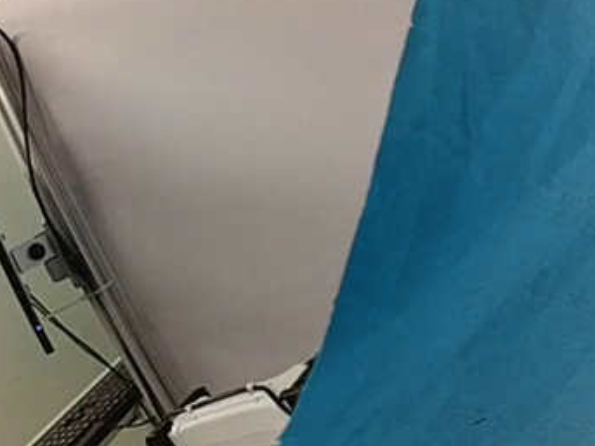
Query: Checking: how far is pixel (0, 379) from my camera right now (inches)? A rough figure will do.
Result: around 54 inches
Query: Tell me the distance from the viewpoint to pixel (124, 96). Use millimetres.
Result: around 674 millimetres
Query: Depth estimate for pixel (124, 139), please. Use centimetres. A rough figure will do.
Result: around 69 centimetres
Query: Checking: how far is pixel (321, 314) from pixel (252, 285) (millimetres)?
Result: around 90 millimetres
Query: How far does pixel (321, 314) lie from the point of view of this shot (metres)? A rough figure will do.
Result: around 0.70 metres
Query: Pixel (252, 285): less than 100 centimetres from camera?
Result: yep
